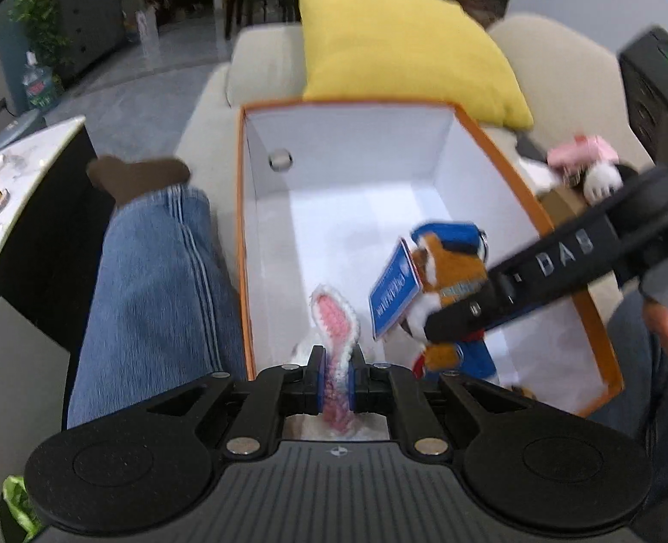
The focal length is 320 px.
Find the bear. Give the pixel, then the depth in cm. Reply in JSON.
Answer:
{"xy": [452, 269], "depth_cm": 16.4}

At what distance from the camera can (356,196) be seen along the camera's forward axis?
0.350 m

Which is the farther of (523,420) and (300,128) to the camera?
(300,128)

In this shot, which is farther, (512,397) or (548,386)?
(548,386)

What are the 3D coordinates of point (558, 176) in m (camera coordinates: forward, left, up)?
(0.393, -0.348, 0.154)

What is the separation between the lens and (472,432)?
0.218 feet

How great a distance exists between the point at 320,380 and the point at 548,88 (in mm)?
644

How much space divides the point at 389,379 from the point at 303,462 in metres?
0.047

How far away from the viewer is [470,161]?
0.278 meters

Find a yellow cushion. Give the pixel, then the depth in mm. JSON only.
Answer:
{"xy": [401, 54], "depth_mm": 429}

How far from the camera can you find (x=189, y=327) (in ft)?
0.668

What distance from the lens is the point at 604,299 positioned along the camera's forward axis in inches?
11.88

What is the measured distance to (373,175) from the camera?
1.108 feet

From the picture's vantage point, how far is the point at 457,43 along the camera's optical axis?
449mm

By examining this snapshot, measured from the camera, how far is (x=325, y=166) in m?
0.309

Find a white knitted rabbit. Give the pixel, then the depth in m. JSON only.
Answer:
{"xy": [334, 315], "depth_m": 0.146}

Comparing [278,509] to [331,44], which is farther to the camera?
[331,44]

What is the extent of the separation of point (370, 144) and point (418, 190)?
0.092 metres

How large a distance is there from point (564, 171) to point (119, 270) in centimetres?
57.8

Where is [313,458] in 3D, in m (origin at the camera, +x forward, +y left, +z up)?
(0.058, 0.004, -0.039)
